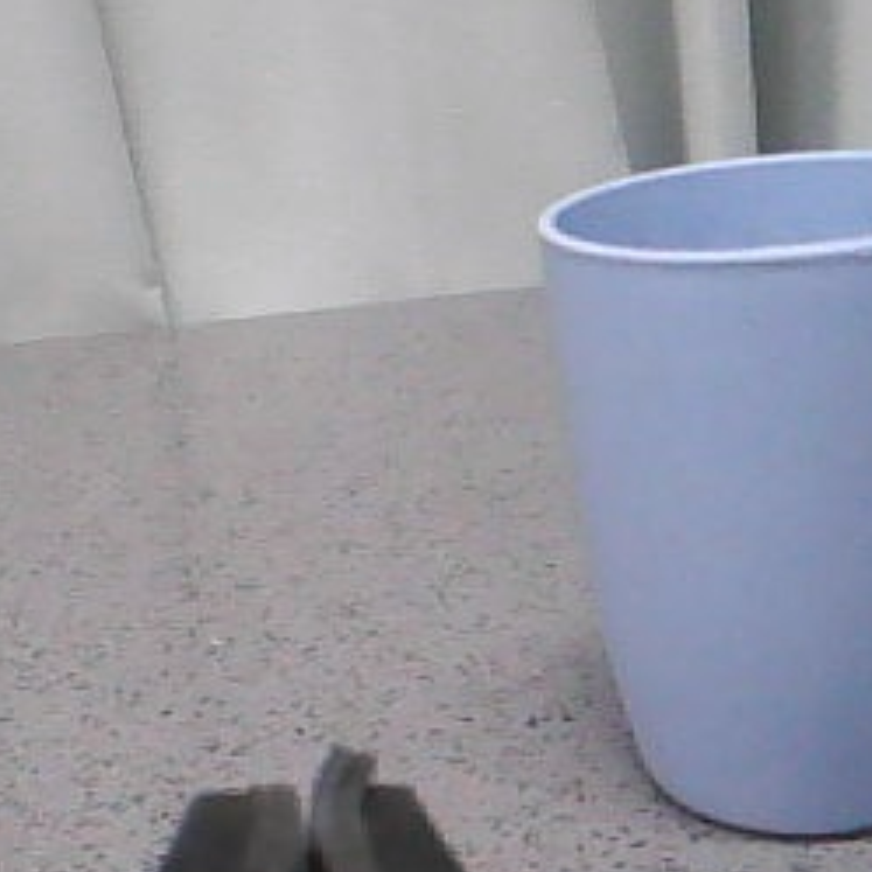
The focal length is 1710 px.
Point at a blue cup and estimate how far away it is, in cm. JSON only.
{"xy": [793, 485], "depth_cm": 26.1}
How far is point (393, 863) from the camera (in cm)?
10.5
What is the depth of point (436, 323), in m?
0.649
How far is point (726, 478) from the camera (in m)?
0.264
